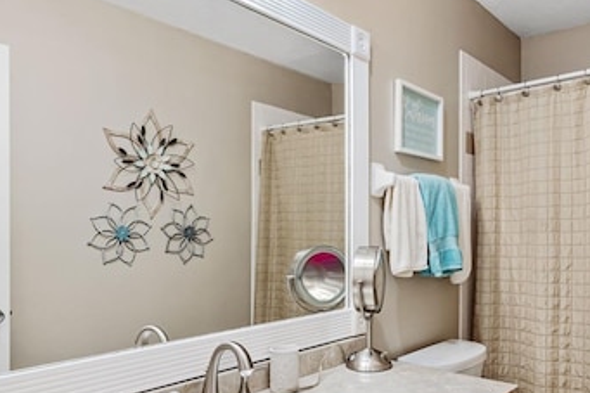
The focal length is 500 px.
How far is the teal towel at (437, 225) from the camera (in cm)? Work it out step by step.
Endpoints: (435, 175), (442, 277)
Actual size ≈ 39.3 cm
Size in pixels = √((442 − 435)² + (277 − 175)²) = 102 px
Distance = focal length × actual size ÷ size in pixels = 500 × 39.3 ÷ 102 = 192.6 cm
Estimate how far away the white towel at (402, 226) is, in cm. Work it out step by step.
Endpoints: (404, 174), (404, 277)
Actual size ≈ 36.2 cm
Size in pixels = 277 − 174 = 103 px
Distance = focal length × actual size ÷ size in pixels = 500 × 36.2 ÷ 103 = 175.7 cm
